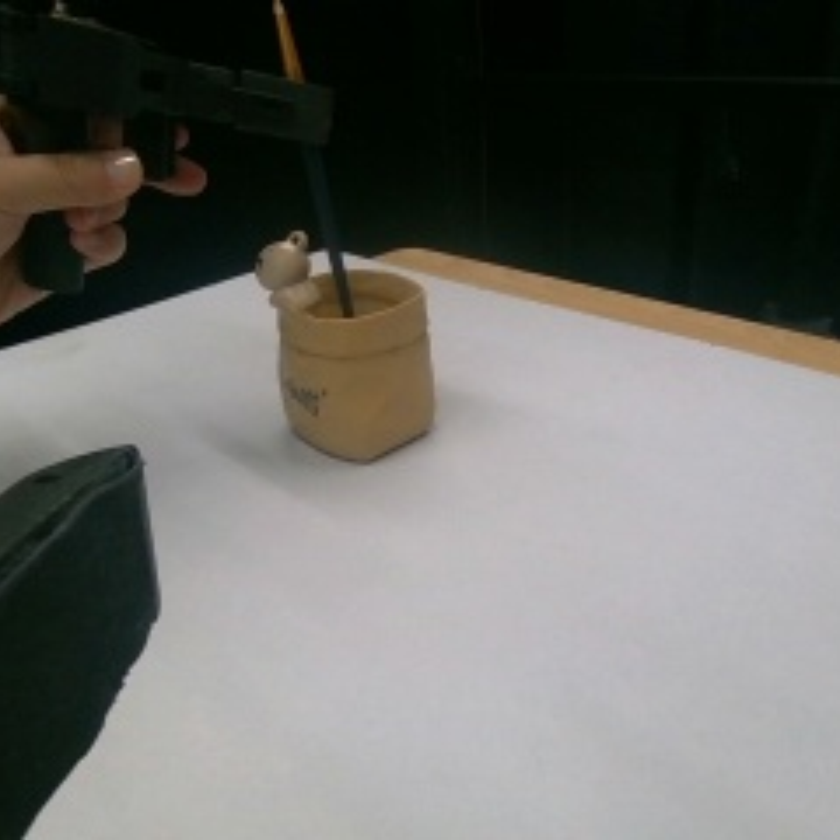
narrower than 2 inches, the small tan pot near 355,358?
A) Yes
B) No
B

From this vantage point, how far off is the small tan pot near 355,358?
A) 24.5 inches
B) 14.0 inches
B

